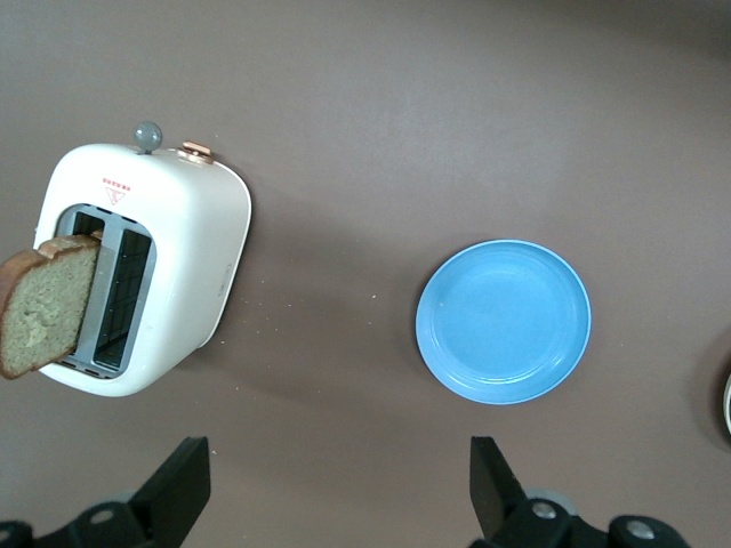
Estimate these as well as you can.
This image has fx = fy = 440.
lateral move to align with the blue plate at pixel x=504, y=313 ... 0.171 metres to the right.
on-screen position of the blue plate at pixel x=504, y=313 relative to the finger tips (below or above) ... Above.
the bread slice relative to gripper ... 0.234 metres to the left / 0.045 metres up / 0.169 metres forward.
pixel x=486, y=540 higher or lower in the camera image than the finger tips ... Lower.
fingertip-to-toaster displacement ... 0.155 metres to the left / 0.100 metres up / 0.207 metres forward.
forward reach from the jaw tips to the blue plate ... 0.363 metres.
